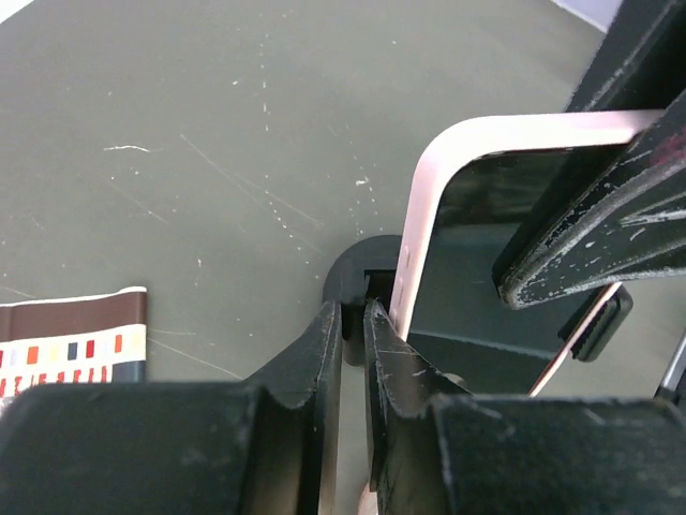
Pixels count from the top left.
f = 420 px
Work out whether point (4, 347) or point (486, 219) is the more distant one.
Point (4, 347) is more distant.
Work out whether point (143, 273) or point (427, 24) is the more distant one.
Point (427, 24) is more distant.
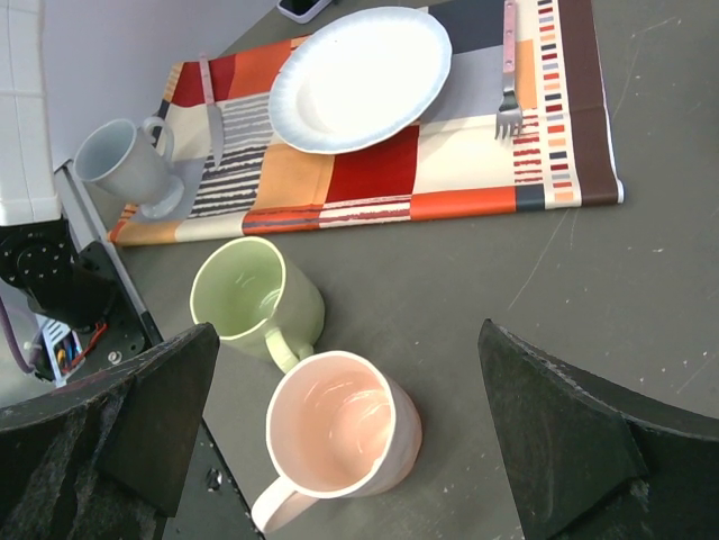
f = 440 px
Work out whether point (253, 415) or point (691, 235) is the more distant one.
Point (253, 415) is more distant.
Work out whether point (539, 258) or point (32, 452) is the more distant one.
Point (539, 258) is more distant.
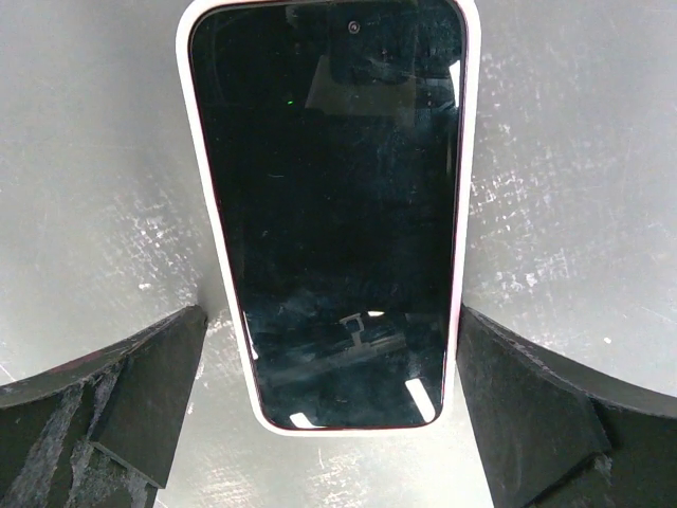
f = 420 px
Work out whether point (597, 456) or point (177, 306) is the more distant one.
Point (177, 306) is more distant.
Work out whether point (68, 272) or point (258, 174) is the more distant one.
Point (68, 272) is more distant.
